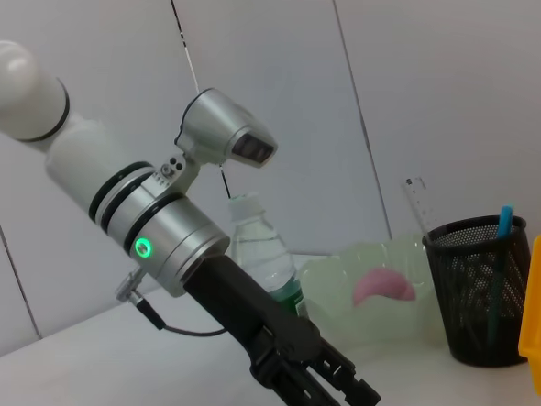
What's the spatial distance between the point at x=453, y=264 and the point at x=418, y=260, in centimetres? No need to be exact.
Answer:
22
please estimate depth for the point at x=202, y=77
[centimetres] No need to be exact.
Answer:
105
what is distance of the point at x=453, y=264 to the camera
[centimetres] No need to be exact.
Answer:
44
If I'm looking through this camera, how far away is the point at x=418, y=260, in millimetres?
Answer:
657
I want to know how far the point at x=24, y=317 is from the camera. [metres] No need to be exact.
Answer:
0.90
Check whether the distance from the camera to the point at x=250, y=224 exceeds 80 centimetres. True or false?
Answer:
False.
